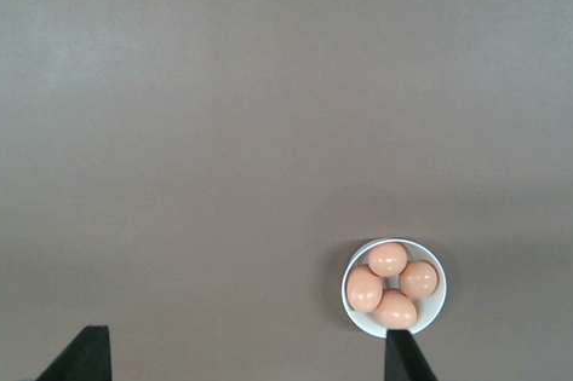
How far to go forward till I'm level with the bowl near (433, 317)? Reply in plain English.
I'd say 349 millimeters.
Would you say the bowl near (433, 317) is left or right of the gripper? Reply in plain English.
Right, judging by the image.
